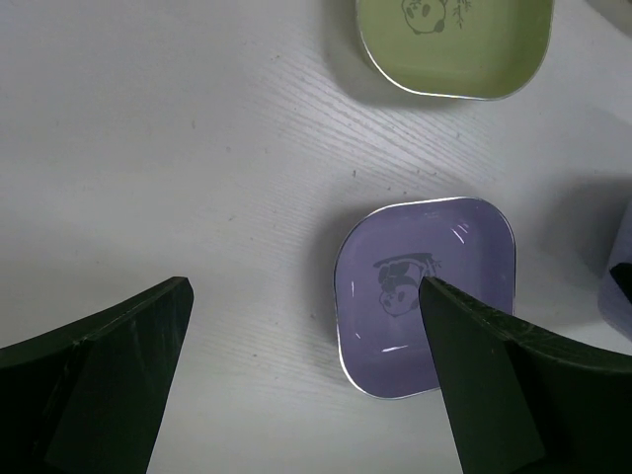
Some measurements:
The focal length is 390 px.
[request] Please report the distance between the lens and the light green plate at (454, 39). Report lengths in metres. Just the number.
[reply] 0.28
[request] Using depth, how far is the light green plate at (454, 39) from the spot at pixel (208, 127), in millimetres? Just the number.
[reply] 186
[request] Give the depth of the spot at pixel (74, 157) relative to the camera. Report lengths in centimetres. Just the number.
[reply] 23
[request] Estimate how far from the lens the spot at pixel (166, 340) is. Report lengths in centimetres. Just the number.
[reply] 13
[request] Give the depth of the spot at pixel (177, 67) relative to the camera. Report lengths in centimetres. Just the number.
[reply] 23
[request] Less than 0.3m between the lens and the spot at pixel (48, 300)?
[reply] Yes
